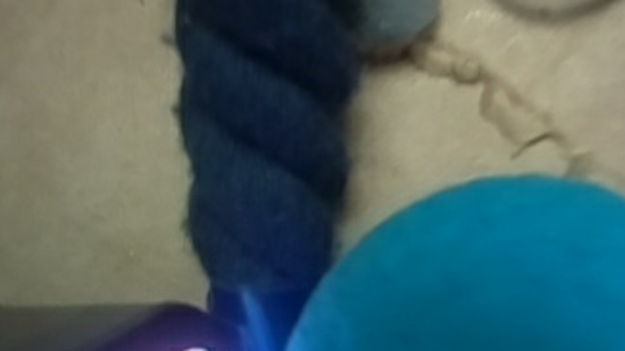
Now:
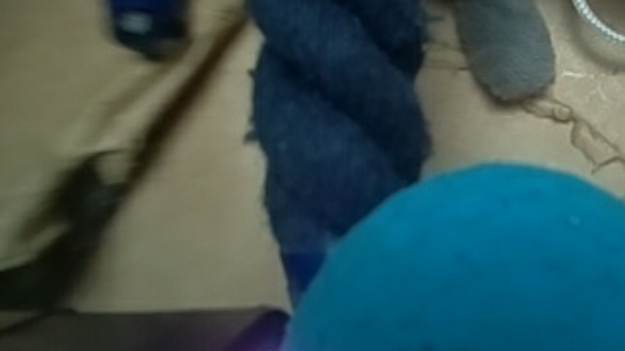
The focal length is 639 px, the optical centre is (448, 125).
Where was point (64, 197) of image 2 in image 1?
out of view
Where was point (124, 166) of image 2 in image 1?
out of view
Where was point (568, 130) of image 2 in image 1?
[476, 94]
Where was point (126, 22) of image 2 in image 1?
out of view
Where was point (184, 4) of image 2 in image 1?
out of view
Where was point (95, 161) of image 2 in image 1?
out of view
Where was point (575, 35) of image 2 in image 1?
out of view
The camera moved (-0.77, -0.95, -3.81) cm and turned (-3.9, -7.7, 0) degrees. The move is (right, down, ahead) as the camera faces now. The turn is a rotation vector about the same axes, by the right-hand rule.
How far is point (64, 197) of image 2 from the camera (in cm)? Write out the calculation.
In image 1: out of view, so can't triangulate
Depth by eye ≈ 10.3 cm
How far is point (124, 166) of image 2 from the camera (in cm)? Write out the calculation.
In image 1: out of view, so can't triangulate
Depth by eye ≈ 11.2 cm
